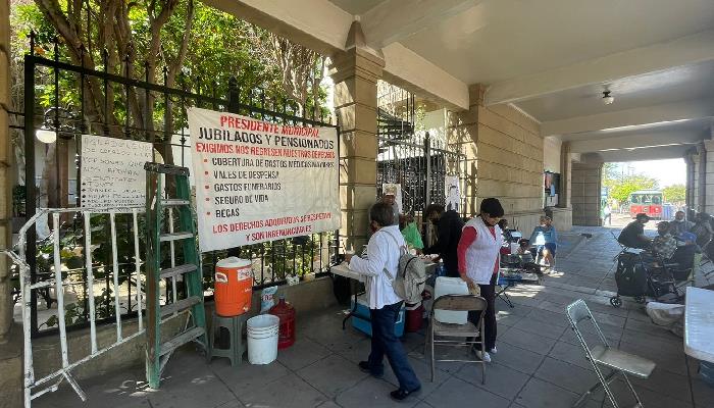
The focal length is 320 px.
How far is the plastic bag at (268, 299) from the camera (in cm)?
366.2
